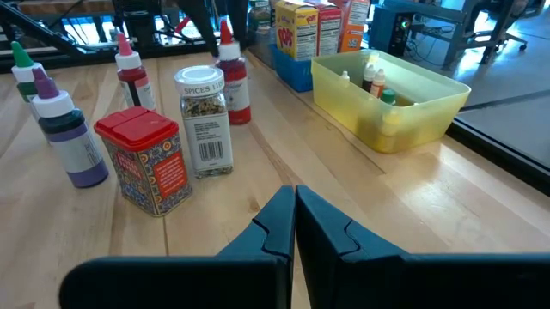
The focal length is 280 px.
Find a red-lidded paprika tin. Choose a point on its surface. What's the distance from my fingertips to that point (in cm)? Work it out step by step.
Where the fingertips would meet: at (300, 202), depth ≈ 10.9 cm
Red-lidded paprika tin: at (138, 132), depth ≈ 22.2 cm
Forward = object depth - fingertip depth = 22.2 - 10.9 = 11.3 cm
Right of the fingertips ≈ -11.8 cm
Down from the fingertips ≈ -3.6 cm
Straight-line distance = sqrt(forward^2 + right^2 + down^2) = sqrt(11.3^2 + (-11.8)^2 + (-3.6)^2) = 16.7 cm
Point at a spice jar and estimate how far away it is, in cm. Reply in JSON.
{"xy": [199, 80], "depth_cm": 24.3}
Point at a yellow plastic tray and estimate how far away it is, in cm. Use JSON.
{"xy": [392, 128], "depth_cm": 31.3}
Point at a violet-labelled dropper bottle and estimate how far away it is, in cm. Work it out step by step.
Position in the image: (62, 121)
Opposite edges: (32, 70), (97, 183)
Apparent span = sqrt((97 - 32)^2 + (183 - 70)^2) = 130 px
Physical span ≈ 11.7 cm
Distance = focal length * physical span / apparent span = 280 * 11.7 / 130 = 25.2 cm
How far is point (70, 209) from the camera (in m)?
0.263
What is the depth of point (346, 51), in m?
0.482
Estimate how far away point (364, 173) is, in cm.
30.6
